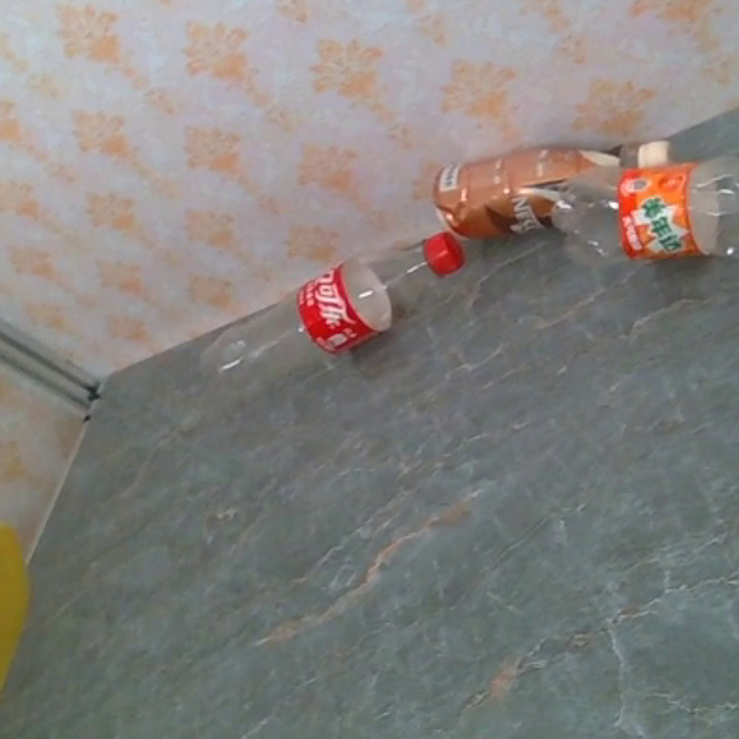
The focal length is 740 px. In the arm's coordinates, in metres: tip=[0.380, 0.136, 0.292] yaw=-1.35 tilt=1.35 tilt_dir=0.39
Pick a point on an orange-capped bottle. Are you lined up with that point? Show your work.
Orange-capped bottle: at (717, 209)
Going straight down, the gripper lands: below the picture
Gap right in the picture ≈ 0.052 m
Gap up in the picture ≈ 0.271 m
Picture right, in the arm's axes = (cos(yaw), sin(yaw)) = (cos(-1.35), sin(-1.35)) = (0.219, -0.976)
Picture up, in the arm's axes = (-sin(yaw), cos(yaw)) = (0.976, 0.219)
Move = gap right × picture right + gap up × picture up = 0.052 × (0.219, -0.976) + 0.271 × (0.976, 0.219) = (0.276, 0.009) m
Target = tip + move = (0.380, 0.136) + (0.276, 0.009) = (0.656, 0.145) m
Length of the move = √(0.276² + 0.009²) = 0.276 m
Lined up (within 0.02 m)? 0.276 ≥ 0.02, so no
